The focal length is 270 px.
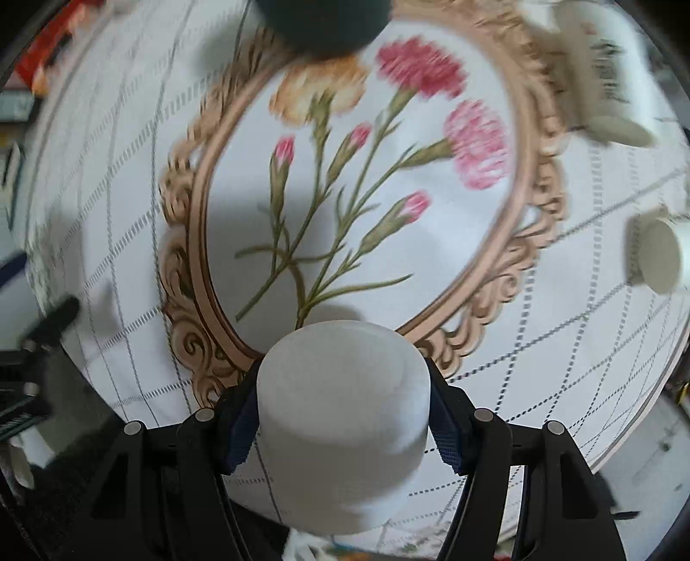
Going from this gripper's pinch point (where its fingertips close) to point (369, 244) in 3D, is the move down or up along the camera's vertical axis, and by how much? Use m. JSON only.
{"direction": "up", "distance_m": 0.066}

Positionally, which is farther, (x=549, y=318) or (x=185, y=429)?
(x=549, y=318)

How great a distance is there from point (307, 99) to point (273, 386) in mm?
171

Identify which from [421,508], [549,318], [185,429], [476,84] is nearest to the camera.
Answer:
[185,429]

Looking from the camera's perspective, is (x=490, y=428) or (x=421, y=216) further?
(x=421, y=216)

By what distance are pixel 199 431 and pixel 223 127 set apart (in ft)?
0.619

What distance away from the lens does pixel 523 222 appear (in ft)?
0.472

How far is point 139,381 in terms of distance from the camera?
0.221 meters

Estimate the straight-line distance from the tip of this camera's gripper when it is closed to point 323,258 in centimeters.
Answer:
7.0

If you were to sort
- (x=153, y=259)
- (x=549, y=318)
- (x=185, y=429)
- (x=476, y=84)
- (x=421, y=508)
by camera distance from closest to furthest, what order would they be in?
(x=185, y=429), (x=476, y=84), (x=549, y=318), (x=153, y=259), (x=421, y=508)

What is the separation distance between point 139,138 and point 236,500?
430mm

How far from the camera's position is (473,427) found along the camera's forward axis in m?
0.066

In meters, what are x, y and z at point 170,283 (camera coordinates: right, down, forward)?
(-0.140, -0.008, 0.185)

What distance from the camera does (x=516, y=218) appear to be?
0.473ft

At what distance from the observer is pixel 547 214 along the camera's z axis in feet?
0.457

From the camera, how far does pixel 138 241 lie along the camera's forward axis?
0.181 m

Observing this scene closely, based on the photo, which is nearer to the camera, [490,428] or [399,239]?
[490,428]

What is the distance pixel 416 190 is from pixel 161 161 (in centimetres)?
20.1

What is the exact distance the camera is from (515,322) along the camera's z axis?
0.161 metres

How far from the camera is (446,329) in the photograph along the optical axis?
0.168 metres

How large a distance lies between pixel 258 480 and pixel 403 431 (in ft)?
0.835

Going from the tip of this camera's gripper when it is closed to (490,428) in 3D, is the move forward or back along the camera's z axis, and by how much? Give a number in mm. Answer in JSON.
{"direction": "back", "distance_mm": 67}

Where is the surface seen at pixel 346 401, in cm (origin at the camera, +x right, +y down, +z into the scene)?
(0.1, 3.3, 7.6)

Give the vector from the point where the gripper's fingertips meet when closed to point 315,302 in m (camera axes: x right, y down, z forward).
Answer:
(-0.018, -0.030, 0.045)

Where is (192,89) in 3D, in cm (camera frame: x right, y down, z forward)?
(-12.4, -16.8, 14.4)

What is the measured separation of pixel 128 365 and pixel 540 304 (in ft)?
1.304

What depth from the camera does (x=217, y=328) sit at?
0.188 metres
